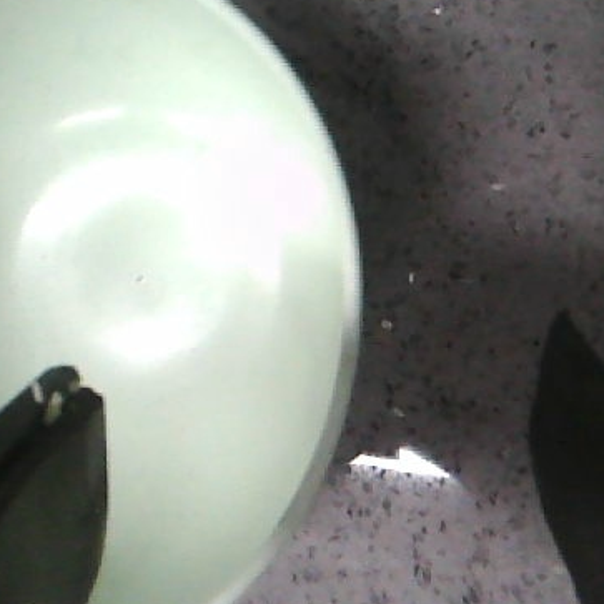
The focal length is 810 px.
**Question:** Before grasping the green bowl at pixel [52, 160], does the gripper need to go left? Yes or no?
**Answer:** Yes.

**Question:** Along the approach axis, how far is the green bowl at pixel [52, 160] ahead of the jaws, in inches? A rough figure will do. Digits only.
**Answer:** 4

